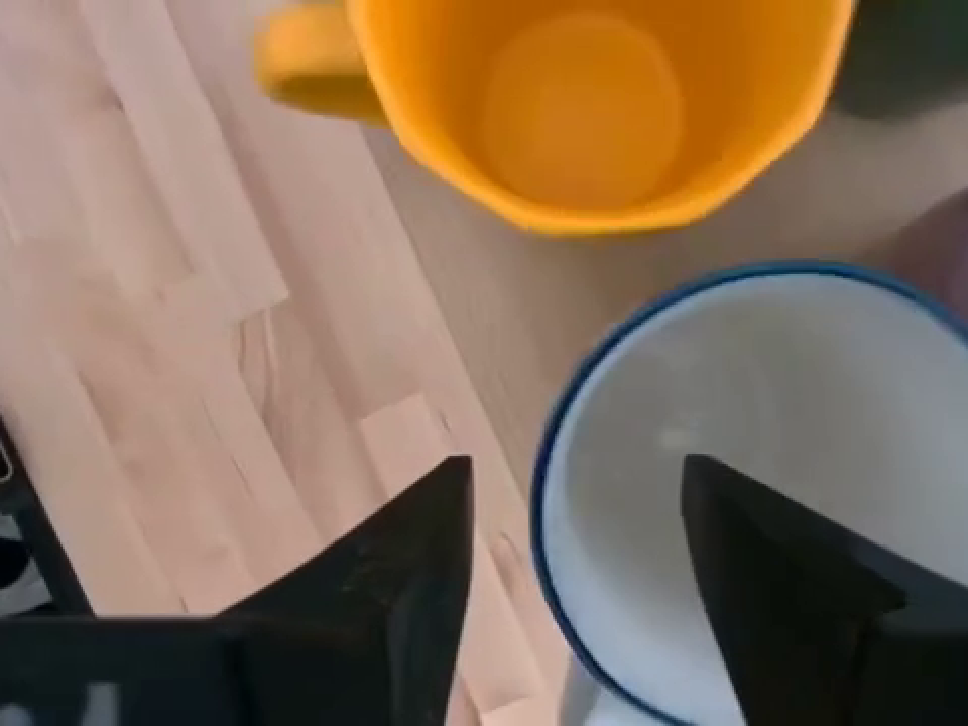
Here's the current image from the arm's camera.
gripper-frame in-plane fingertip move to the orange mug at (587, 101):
right: 0.009 m, up: 0.061 m
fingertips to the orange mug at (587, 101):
0.129 m
